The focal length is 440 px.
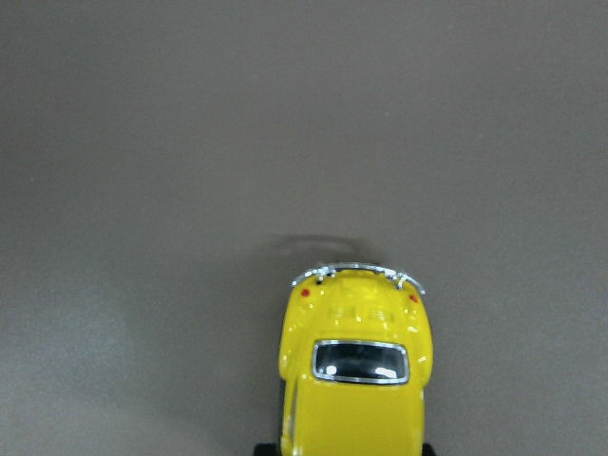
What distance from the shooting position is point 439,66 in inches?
6.72

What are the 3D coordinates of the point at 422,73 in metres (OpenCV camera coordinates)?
(0.046, -0.060, 0.171)

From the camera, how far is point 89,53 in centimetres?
17.5

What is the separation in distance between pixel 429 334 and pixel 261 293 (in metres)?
0.068

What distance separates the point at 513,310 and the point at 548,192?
0.159ft

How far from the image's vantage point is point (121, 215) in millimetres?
177

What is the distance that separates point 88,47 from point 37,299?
10.5cm

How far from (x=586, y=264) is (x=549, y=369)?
1.73 inches

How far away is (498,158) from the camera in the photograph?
17.3cm

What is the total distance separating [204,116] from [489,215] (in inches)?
4.73

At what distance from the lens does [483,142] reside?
172 mm

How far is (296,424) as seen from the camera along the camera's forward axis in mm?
116

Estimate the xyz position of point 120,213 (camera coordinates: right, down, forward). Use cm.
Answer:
(-7.4, -0.5, 17.7)

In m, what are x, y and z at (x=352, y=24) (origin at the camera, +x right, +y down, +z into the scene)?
(0.019, -0.079, 0.171)

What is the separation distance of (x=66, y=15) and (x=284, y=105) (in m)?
0.095

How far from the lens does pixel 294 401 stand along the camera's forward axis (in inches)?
4.75

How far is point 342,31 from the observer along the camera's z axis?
0.561 ft

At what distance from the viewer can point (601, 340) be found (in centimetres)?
17.3
